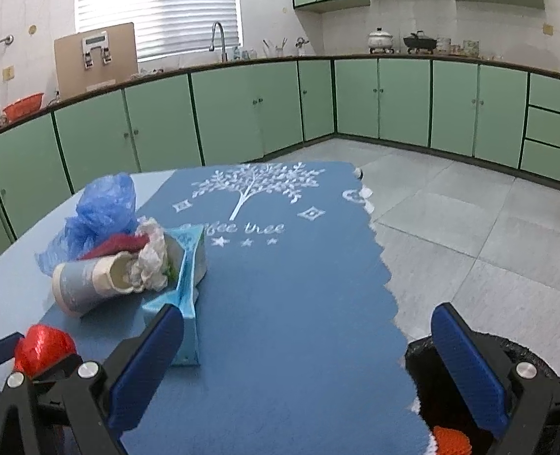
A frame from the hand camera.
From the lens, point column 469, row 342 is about 8 centimetres away.
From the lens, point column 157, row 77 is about 150 centimetres away.
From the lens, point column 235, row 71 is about 181 centimetres away.
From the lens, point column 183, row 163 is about 181 centimetres away.
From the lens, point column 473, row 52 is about 151 centimetres away.
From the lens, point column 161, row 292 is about 25 centimetres away.
